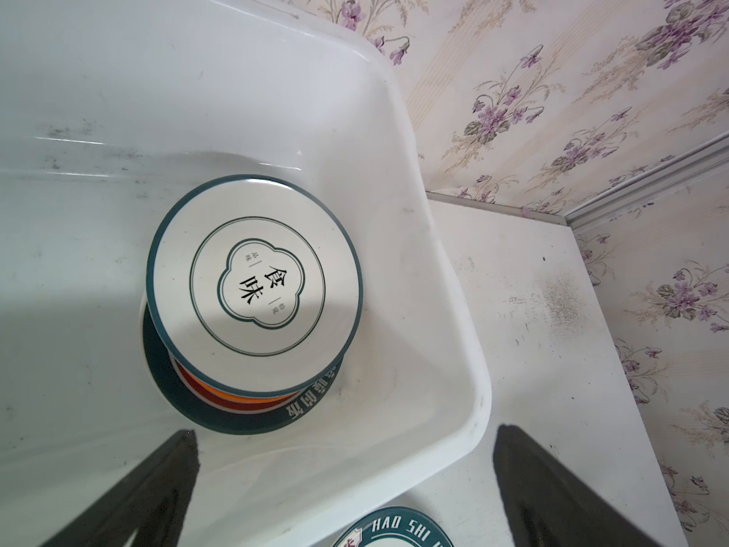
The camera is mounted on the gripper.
Prompt: Judge whether the spot at pixel (x=219, y=86) lies more than 20 cm away from the camera. (yes/no)
Response: yes

Prompt: Let me know the depth of the spot at pixel (x=78, y=481). Answer in a sentence.
Response: Along the camera's viewing axis, the spot at pixel (x=78, y=481) is 20 cm out.

Prompt: What depth would a depth sensor at the camera report for the spot at pixel (x=245, y=323)? Answer in a sentence.
Response: In camera coordinates, the spot at pixel (x=245, y=323) has a depth of 25 cm.

Prompt: Quick one: depth of the spot at pixel (x=10, y=20)? Answer in a sentence.
Response: The spot at pixel (x=10, y=20) lies at roughly 17 cm from the camera.

Prompt: Of the spot at pixel (x=649, y=82) and the spot at pixel (x=173, y=377), which is a longer way from the camera? Answer in a sentence.
Response: From the camera's viewpoint, the farther of the spot at pixel (x=649, y=82) and the spot at pixel (x=173, y=377) is the spot at pixel (x=649, y=82).

Prompt: Estimate the distance that separates the spot at pixel (x=81, y=97) and the spot at pixel (x=10, y=20). Answer in a sentence.
Response: A straight line from the spot at pixel (x=81, y=97) to the spot at pixel (x=10, y=20) would be 5 cm long.

Prompt: Distance of the spot at pixel (x=81, y=97) from the lens? Answer in a sentence.
Response: The spot at pixel (x=81, y=97) appears at a camera distance of 22 cm.

Prompt: How far is the spot at pixel (x=173, y=377) away from the spot at pixel (x=219, y=86)? Answer in a sentence.
Response: The distance from the spot at pixel (x=173, y=377) to the spot at pixel (x=219, y=86) is 22 cm.

